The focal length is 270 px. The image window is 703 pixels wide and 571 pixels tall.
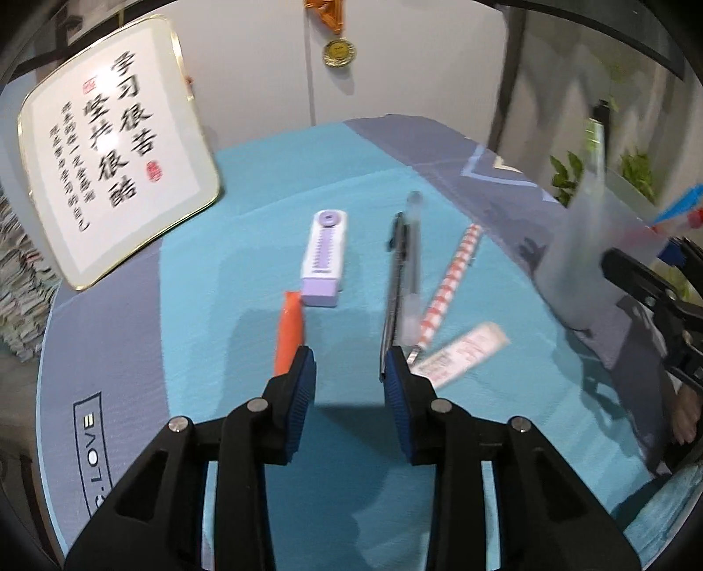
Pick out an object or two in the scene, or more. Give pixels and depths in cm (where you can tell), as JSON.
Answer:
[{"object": "orange marker", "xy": [289, 331], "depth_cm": 13.3}, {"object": "dark pen", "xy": [395, 286], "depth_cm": 16.3}, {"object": "clear pen", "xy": [412, 272]}, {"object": "red-checked pencil", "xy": [447, 286], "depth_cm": 15.6}, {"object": "purple-and-white correction tape", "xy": [324, 258], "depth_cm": 15.8}, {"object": "teal mat", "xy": [246, 197], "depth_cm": 22.6}]

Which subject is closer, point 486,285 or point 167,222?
point 486,285

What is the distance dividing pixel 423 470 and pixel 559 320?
134mm

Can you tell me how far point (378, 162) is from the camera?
0.26 meters

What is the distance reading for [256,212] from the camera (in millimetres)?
211

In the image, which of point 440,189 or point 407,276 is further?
point 440,189

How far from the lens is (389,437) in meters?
0.11

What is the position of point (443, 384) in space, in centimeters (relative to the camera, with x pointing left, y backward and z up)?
(-4.6, -12.5, -5.0)

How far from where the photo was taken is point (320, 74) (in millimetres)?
409

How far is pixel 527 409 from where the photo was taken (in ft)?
0.37

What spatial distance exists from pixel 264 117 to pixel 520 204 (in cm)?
48.3

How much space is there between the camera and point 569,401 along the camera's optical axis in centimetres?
10.9

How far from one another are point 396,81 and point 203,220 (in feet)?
1.72

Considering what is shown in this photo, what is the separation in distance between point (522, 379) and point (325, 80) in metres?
0.58

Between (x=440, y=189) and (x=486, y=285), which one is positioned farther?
(x=440, y=189)

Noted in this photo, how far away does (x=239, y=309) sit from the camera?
0.15 metres

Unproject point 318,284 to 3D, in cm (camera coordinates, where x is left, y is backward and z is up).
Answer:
(1.9, -14.9, 0.1)

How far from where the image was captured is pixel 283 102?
43.4 cm
